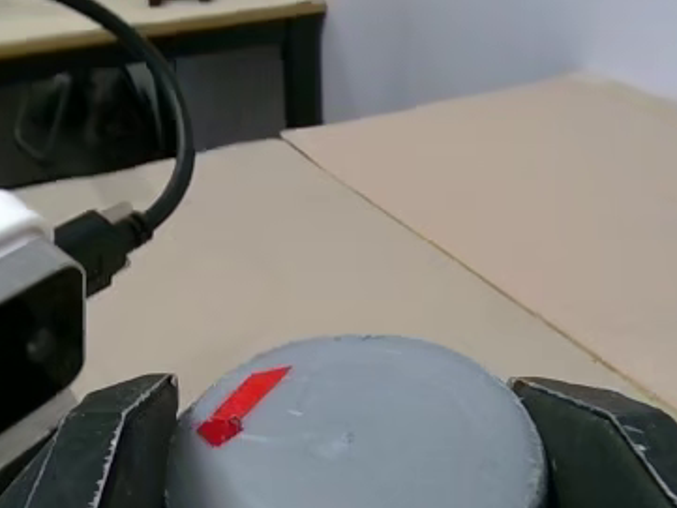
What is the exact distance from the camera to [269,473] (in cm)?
8.5

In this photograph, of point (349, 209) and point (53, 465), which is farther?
point (349, 209)

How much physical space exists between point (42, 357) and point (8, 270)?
0.071 ft

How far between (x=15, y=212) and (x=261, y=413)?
0.294ft

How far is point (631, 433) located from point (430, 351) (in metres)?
0.04

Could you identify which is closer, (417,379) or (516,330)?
(417,379)

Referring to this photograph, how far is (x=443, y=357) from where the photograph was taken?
0.10 m

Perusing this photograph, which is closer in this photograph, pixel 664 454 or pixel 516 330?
pixel 664 454

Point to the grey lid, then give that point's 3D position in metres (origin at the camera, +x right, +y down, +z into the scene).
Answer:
[353,480], at (0.002, 0.026, 0.084)

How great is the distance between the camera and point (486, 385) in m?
0.10

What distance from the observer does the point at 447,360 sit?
0.10 meters

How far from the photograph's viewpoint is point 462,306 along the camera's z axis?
446mm

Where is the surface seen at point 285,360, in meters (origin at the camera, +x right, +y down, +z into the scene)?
(-0.007, 0.015, 0.101)

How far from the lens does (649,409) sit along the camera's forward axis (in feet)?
0.26

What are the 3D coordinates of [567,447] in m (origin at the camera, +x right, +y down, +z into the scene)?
(0.026, 0.022, 0.085)

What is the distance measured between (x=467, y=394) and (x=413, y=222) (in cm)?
46.1

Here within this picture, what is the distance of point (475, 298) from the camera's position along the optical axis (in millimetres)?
455

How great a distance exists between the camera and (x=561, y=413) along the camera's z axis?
0.09m
